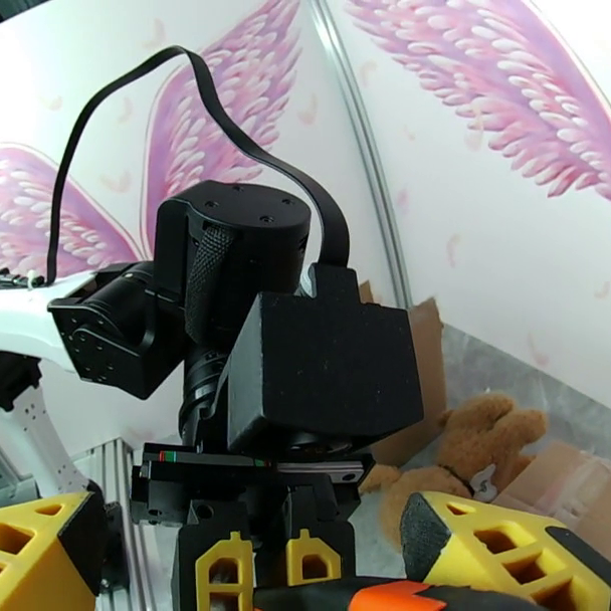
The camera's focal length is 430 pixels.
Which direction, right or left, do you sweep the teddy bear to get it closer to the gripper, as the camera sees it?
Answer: left
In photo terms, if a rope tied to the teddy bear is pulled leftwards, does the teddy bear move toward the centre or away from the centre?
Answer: toward the centre
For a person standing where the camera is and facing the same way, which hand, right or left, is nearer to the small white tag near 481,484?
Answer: right
